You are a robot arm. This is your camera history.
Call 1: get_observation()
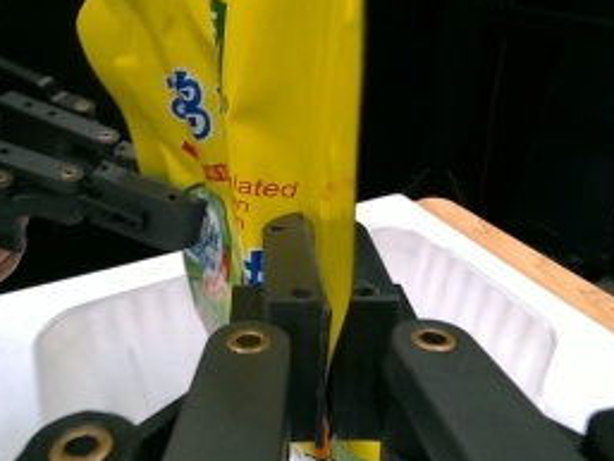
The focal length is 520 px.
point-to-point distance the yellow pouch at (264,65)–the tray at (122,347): 23.5 cm
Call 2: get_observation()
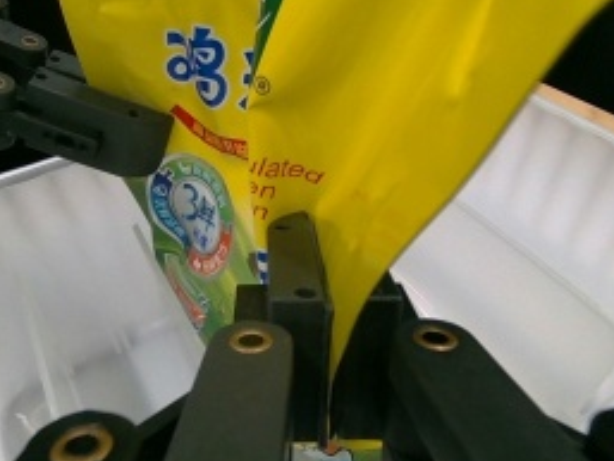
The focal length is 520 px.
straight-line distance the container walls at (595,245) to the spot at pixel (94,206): 18.3 cm
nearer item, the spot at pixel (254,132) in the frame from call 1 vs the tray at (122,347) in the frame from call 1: the spot at pixel (254,132) in the frame from call 1
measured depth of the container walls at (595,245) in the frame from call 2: 19.5 cm
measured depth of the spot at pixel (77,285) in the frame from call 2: 20.0 cm
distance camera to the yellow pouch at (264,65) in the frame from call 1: 9.1 cm
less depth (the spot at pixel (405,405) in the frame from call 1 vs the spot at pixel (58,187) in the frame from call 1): the spot at pixel (405,405) in the frame from call 1
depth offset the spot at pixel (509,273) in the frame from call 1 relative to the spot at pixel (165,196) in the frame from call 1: 30.3 cm
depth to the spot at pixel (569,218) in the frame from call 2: 20.1 cm
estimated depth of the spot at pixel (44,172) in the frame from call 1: 16.5 cm
